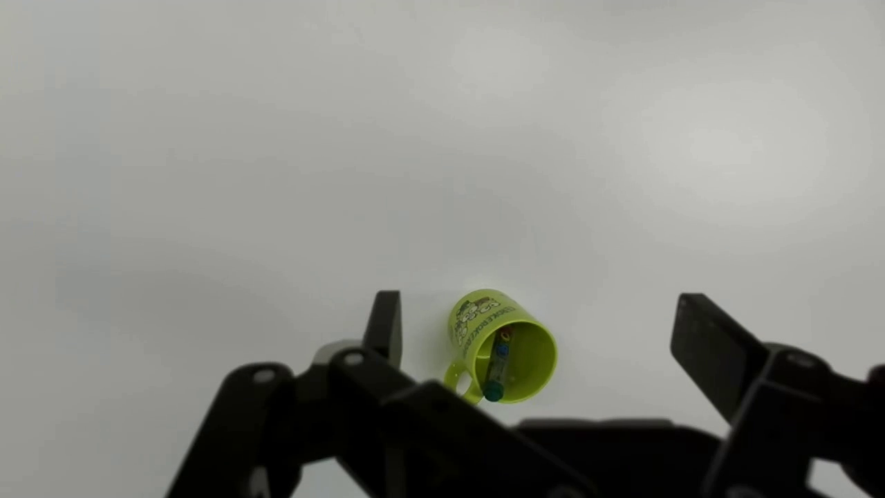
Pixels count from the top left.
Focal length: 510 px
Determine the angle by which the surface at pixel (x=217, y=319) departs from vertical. 90°
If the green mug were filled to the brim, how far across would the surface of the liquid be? 0.079 meters
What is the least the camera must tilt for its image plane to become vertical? 71°
